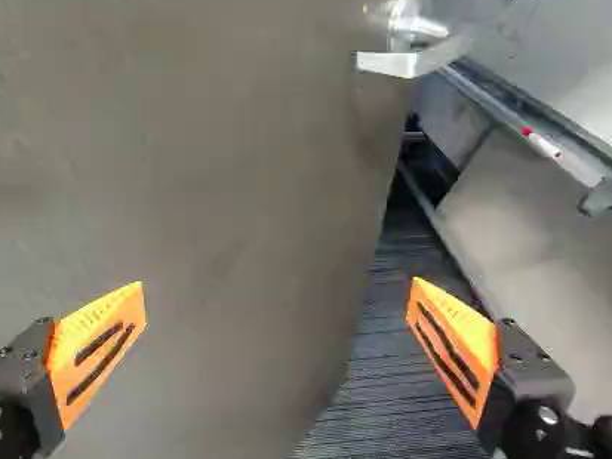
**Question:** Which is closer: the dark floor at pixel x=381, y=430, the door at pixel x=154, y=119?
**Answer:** the door

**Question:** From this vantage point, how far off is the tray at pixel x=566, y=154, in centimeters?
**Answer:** 82.5 cm

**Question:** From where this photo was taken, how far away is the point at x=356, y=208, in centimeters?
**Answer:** 53.3 cm

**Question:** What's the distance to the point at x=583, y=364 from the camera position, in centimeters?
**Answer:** 99.4 cm

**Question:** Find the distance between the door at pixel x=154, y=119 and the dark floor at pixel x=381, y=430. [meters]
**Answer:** 1.068 m

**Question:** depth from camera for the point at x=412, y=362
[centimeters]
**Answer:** 117.8 cm

